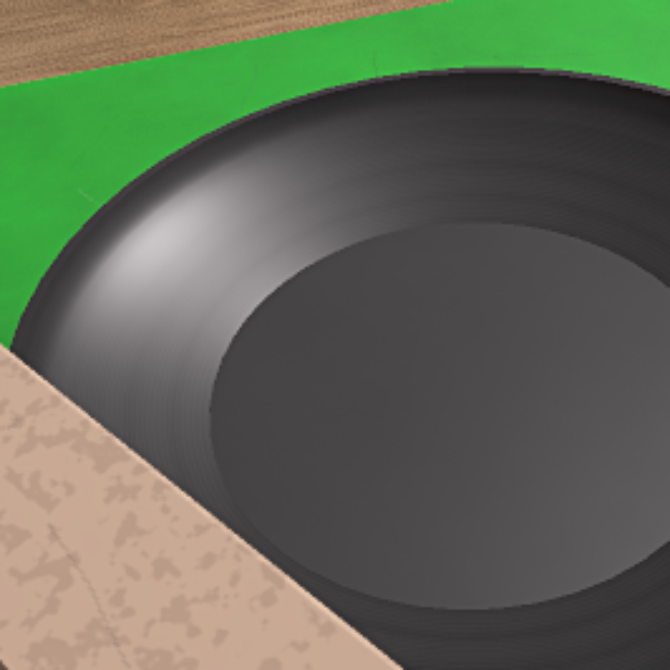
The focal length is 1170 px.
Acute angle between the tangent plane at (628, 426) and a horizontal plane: 0°
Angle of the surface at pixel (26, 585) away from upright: 90°
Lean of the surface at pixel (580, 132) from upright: 60°
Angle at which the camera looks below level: 44°
